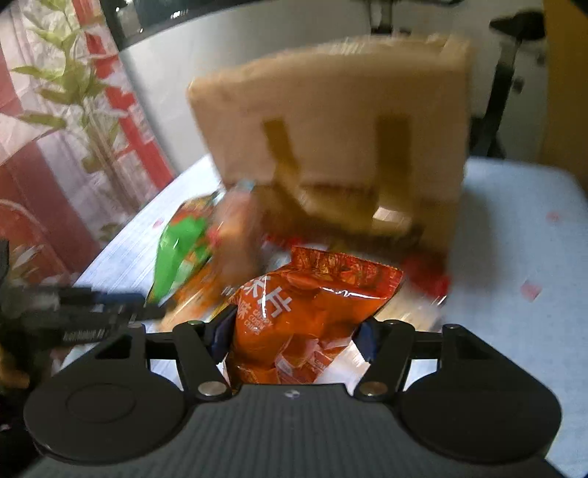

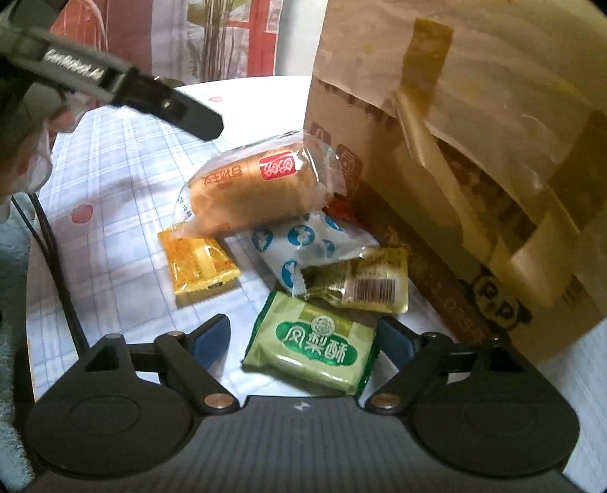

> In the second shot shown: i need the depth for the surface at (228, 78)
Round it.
26 inches
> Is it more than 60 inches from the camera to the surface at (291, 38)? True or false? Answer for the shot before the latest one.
False
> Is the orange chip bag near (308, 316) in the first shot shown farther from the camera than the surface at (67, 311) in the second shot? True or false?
False
